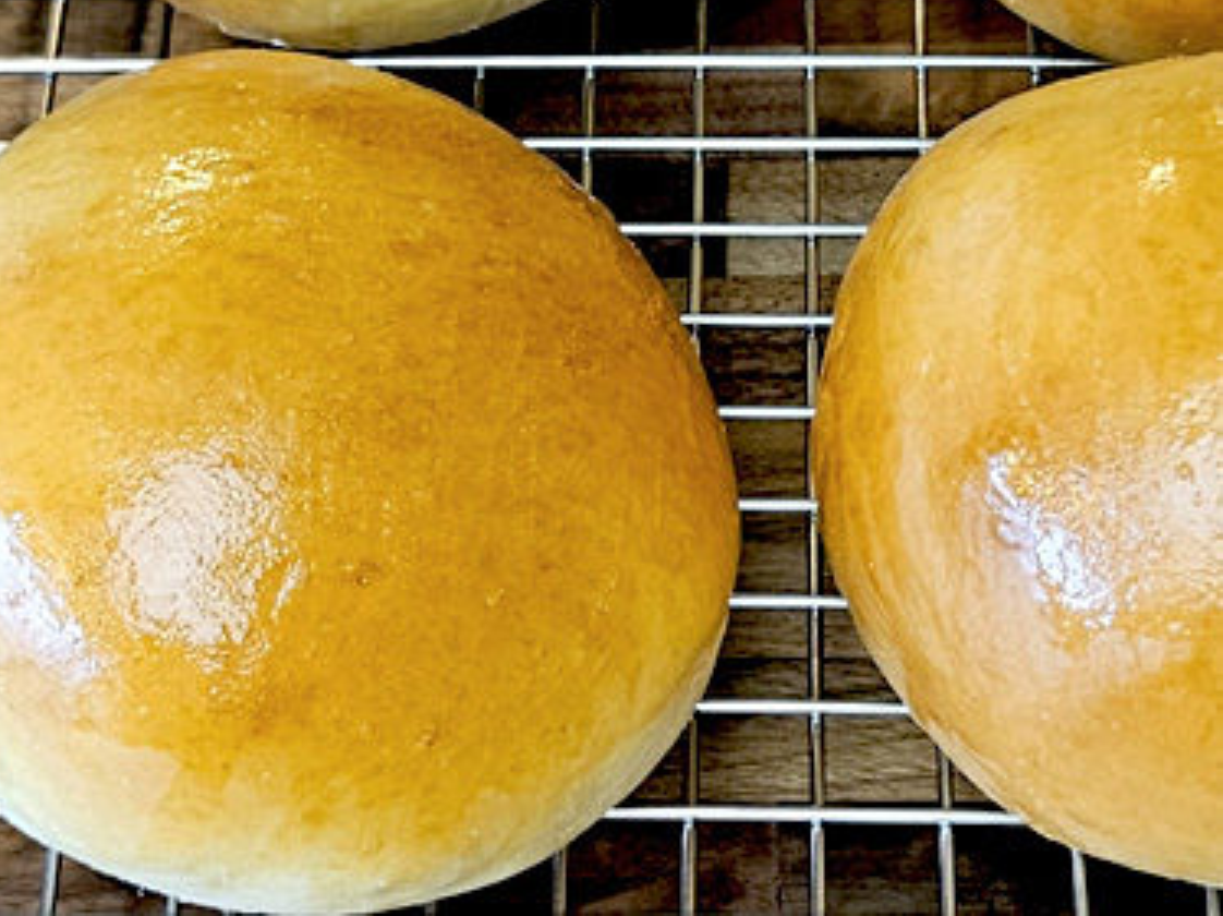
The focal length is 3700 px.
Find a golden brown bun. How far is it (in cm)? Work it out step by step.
Position in the image: (1051, 456)
Endpoints: (1038, 96), (1070, 842)
Span in pixels = √((1070 - 1038)² + (842 - 96)²) = 747 px
Actual span ≈ 9.0 cm
Distance = focal length · actual span / span in pixels = 3700 · 9.0 / 747 = 44.6 cm
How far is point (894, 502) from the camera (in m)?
0.455
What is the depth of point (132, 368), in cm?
45.1
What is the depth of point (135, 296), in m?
0.455
